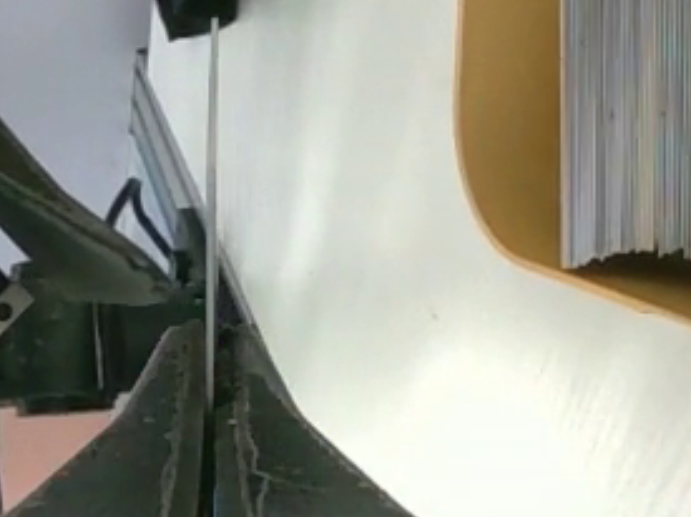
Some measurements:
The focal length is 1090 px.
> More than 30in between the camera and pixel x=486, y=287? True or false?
False.
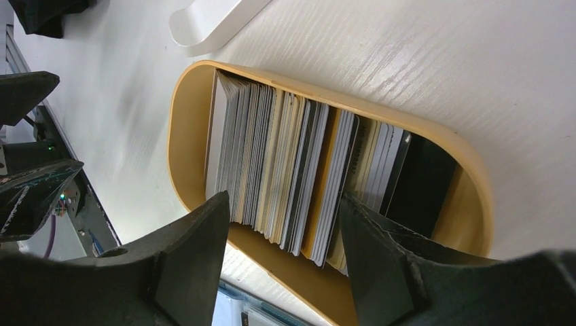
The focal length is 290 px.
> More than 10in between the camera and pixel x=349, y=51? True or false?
False.
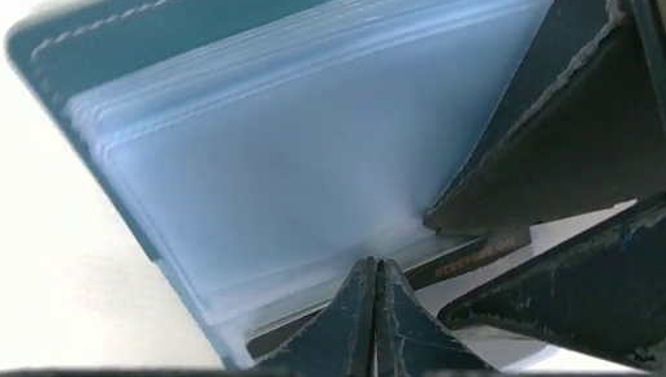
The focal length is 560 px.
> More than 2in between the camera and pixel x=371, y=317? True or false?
True.
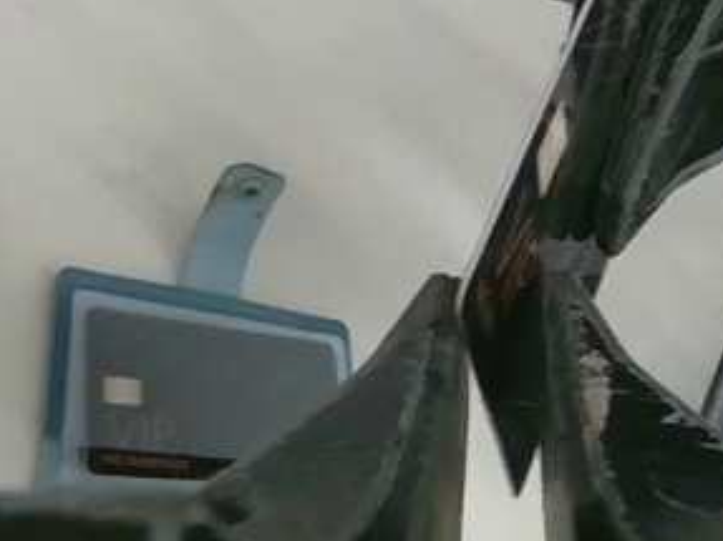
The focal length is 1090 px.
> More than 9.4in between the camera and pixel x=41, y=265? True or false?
True.
